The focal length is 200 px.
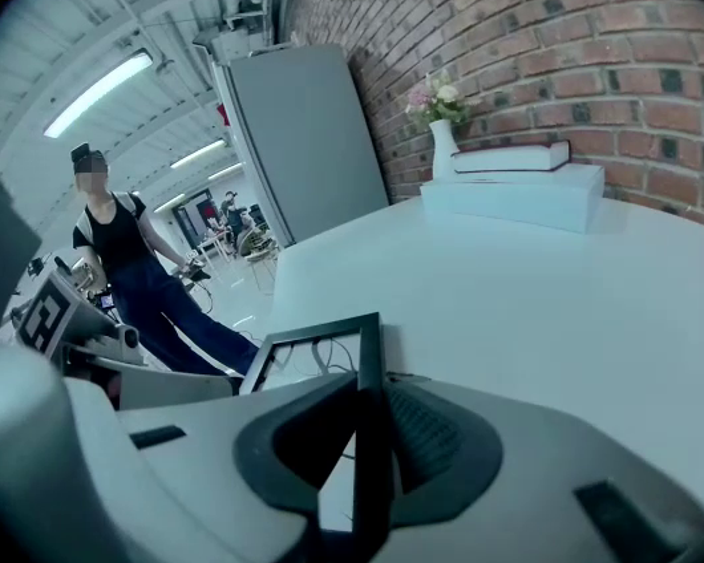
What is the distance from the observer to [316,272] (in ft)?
1.118

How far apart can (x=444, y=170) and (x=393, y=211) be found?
17.6 cm

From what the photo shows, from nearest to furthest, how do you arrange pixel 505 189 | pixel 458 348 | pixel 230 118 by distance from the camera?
pixel 458 348
pixel 505 189
pixel 230 118

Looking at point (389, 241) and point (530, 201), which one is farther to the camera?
point (389, 241)

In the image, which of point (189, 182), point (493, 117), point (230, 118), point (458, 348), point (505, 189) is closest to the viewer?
point (458, 348)

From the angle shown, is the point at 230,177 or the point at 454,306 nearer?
the point at 454,306

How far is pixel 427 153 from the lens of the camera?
633 millimetres

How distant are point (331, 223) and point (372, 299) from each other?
2.394 ft

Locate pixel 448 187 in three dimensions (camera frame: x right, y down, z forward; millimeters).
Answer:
(186, -182, 339)

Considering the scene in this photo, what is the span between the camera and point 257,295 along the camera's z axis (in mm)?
2288

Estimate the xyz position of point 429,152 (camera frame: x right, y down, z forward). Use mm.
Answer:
(280, -475, 617)

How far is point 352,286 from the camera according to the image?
265mm

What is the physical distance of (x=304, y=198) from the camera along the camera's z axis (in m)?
0.803

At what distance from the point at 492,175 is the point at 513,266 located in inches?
8.82

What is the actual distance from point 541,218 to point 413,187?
69.2 cm

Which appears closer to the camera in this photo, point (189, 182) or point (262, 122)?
point (262, 122)

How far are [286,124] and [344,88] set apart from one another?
0.318 metres

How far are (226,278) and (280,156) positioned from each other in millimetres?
3271

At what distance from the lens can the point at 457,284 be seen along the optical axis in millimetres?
189

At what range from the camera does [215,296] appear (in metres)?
2.733

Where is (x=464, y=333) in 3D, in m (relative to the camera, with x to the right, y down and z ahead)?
(0.084, 0.040, 0.135)

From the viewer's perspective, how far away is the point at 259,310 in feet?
6.556

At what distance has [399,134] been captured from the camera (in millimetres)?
710
